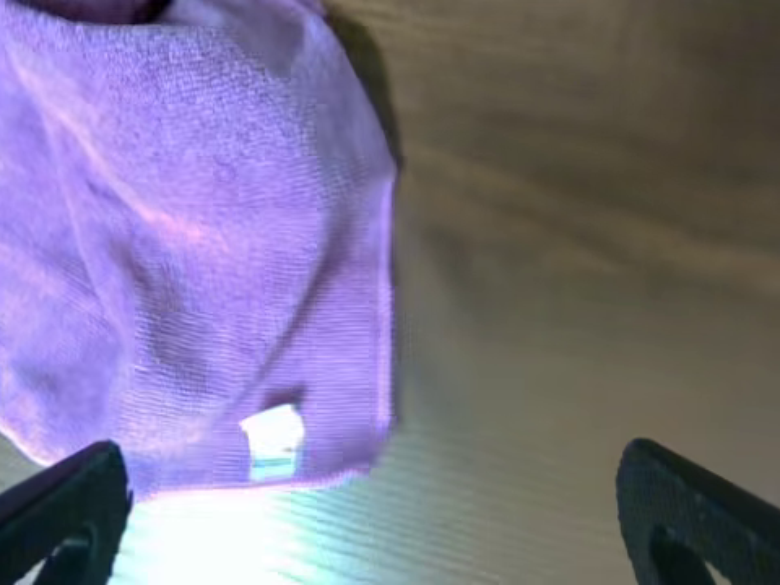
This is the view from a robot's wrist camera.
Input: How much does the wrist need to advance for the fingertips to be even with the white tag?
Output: around 10.4 centimeters
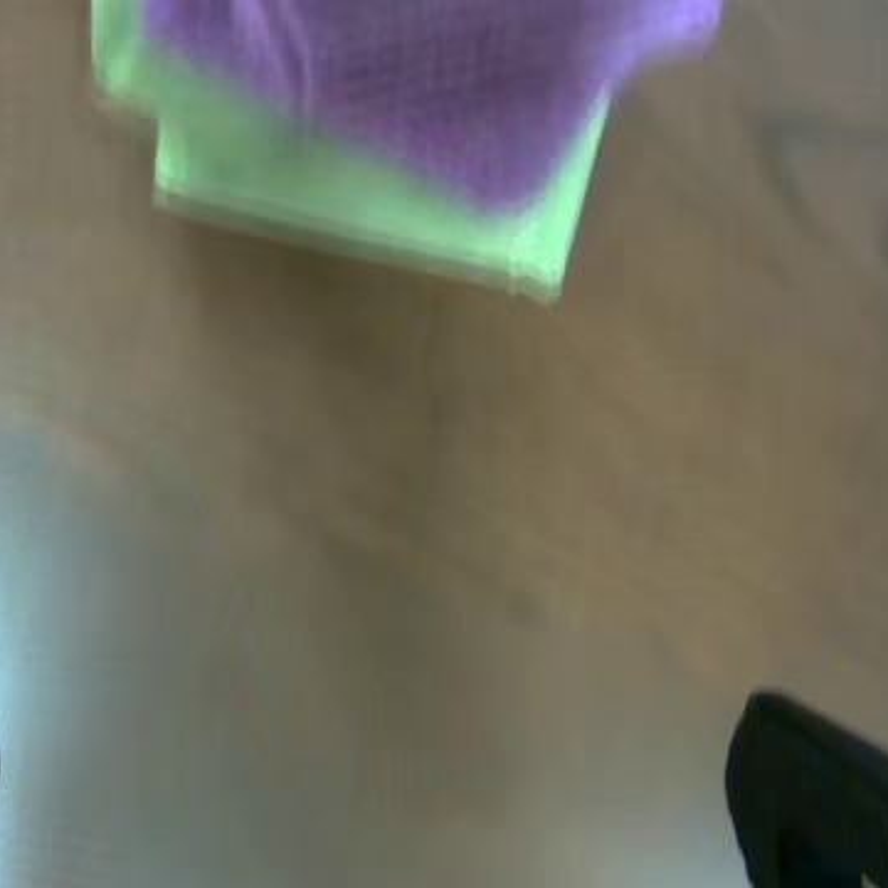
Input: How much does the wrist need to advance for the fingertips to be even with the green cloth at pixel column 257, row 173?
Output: around 19.6 centimeters
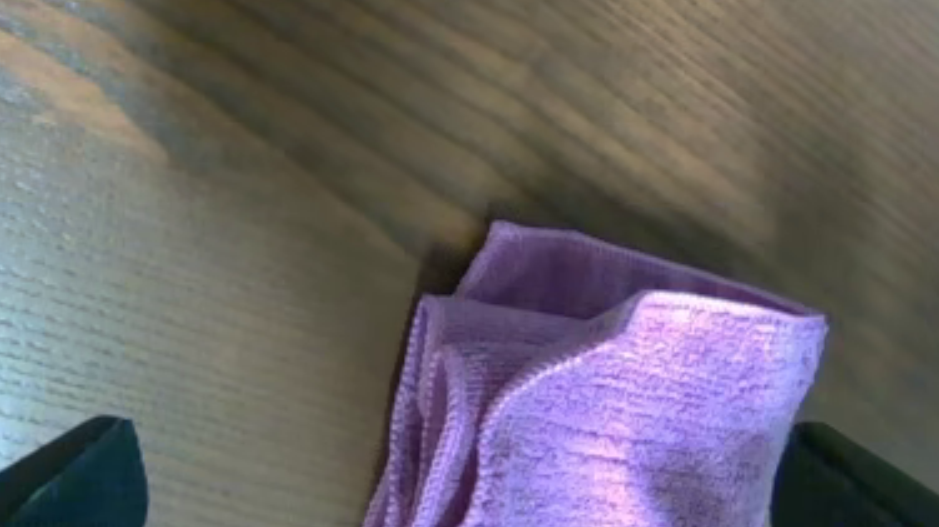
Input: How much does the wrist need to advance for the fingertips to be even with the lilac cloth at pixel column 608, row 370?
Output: around 11.0 centimeters
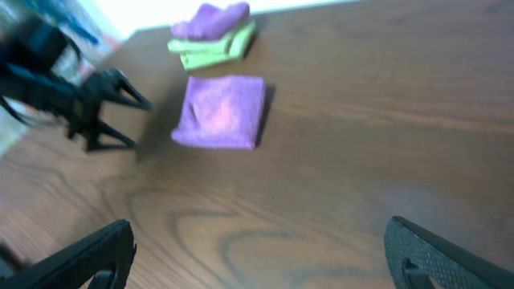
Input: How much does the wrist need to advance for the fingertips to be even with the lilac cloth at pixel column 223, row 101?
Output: around 35.0 centimeters
